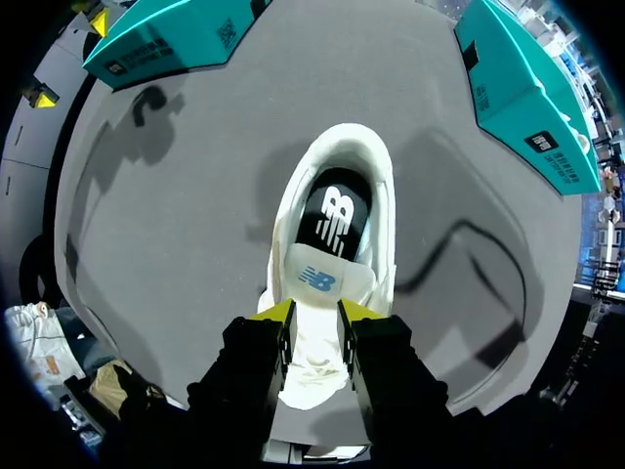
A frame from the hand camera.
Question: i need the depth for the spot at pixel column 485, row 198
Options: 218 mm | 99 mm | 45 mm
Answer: 218 mm

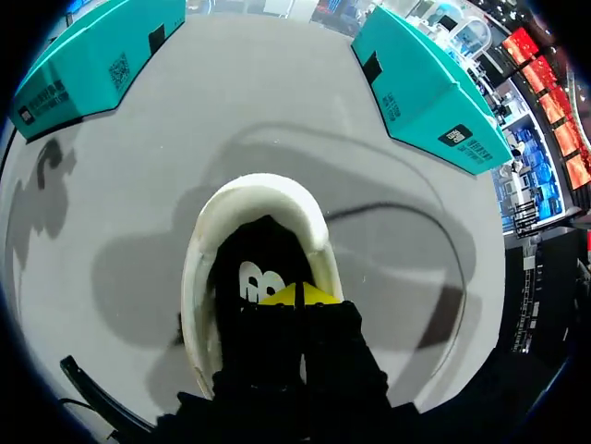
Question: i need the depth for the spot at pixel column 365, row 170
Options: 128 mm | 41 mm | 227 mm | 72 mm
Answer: 227 mm

